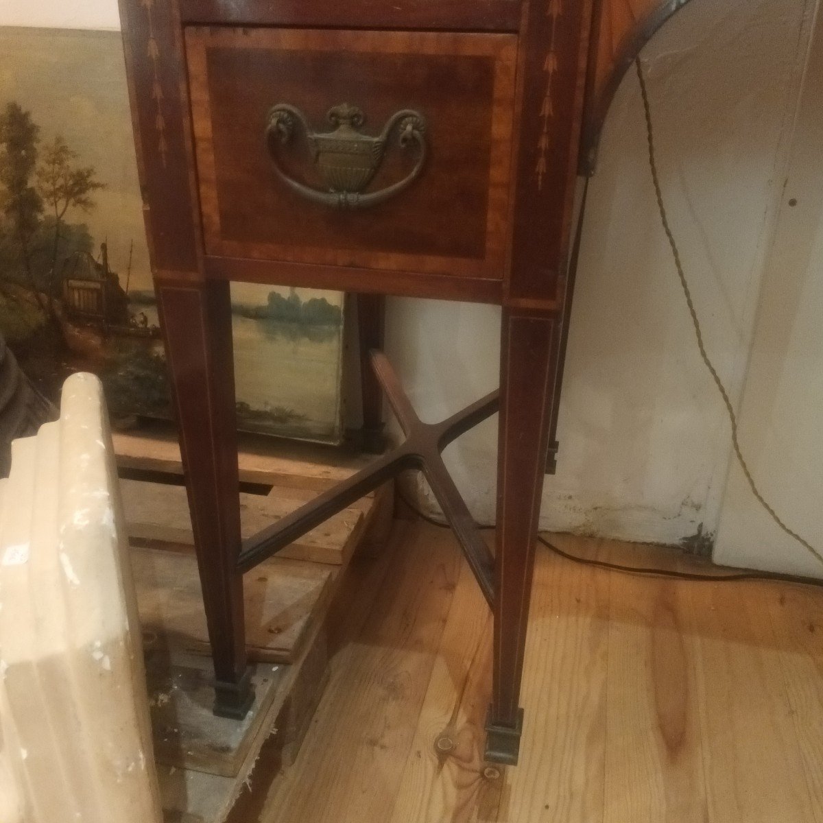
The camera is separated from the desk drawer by 37.0 inches.
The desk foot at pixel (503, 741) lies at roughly 46.4 inches from the camera.
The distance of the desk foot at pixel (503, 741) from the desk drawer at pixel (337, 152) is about 23.6 inches.
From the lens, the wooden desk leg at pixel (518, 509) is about 41.5 inches away.
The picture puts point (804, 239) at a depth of 51.9 inches.
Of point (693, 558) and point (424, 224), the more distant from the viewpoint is point (693, 558).
